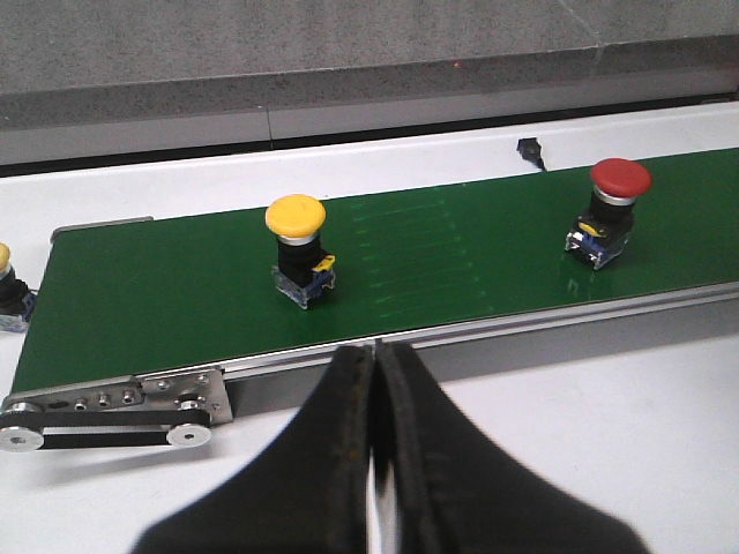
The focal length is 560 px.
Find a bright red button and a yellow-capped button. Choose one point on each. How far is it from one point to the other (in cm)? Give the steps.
Bright red button: at (621, 178), depth ~ 38.2 cm
Yellow-capped button: at (293, 216), depth ~ 35.4 cm
Offset in the image plane ~ 21.8 cm
Depth offset = 38.2 - 35.4 = 2.8 cm
Total distance = sqrt(offset in the image plane**2 + depth offset**2) = sqrt(21.8**2 + 2.8**2) = 22.0 cm
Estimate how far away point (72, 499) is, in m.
0.372
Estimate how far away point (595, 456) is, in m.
0.392
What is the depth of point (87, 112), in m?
0.579
